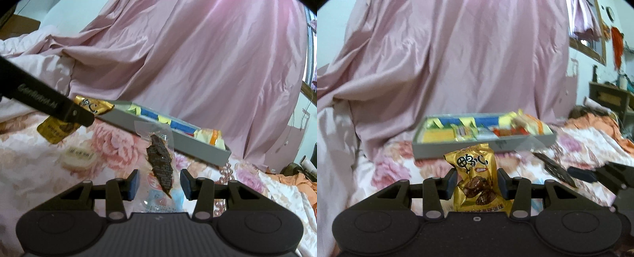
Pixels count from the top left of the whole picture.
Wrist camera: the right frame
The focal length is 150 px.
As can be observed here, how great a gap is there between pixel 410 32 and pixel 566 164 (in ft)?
2.235

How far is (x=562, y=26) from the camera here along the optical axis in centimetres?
51.9

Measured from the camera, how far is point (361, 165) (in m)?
0.292

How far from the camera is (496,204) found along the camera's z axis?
0.407ft

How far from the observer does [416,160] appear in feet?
0.956

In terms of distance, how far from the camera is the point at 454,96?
54.3cm

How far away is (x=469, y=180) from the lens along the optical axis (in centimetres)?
13.4

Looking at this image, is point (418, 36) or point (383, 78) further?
point (418, 36)

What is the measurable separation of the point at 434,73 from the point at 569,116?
927 millimetres

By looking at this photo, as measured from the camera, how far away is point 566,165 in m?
0.372

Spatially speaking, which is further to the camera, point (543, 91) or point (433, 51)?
point (543, 91)

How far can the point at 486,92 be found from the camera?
1.817 feet

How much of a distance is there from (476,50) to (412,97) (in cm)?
31.2

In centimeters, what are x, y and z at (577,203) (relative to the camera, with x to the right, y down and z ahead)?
(5.3, 3.5, 5.9)

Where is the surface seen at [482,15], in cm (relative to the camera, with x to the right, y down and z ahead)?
(2.3, -50.3, 46.1)

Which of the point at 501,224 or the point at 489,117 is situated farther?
the point at 489,117

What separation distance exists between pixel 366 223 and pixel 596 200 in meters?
0.403

